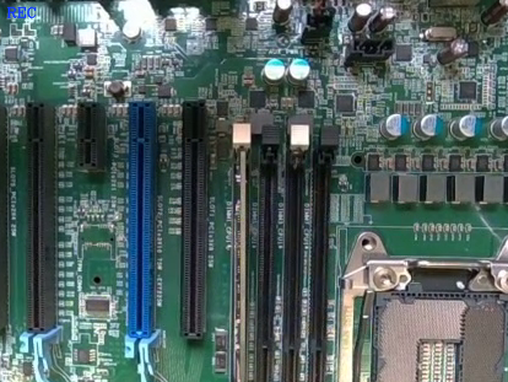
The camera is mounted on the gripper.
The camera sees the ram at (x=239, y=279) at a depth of 183 mm.
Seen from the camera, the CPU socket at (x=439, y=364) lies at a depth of 191 mm.
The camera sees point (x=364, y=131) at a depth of 193 mm.
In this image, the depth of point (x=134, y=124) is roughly 182 mm.
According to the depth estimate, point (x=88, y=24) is 191 mm from the camera.
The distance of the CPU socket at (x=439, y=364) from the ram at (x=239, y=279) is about 84 mm.
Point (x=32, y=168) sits 183 mm from the camera.
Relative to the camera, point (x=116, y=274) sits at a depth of 189 mm.
